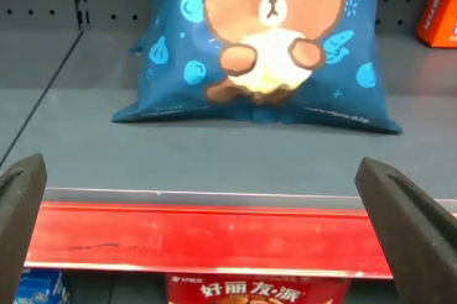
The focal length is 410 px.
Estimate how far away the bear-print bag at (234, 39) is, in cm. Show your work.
True size: about 16.4 cm
Edges: (142, 36), (376, 45)
Size in pixels = sqrt((376 - 142)^2 + (45 - 36)^2) = 234 px
Distance from the camera = focal length * true size / size in pixels = 410 * 16.4 / 234 = 28.7 cm
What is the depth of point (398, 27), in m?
0.482
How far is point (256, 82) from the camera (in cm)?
28.4
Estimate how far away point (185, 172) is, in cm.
26.0
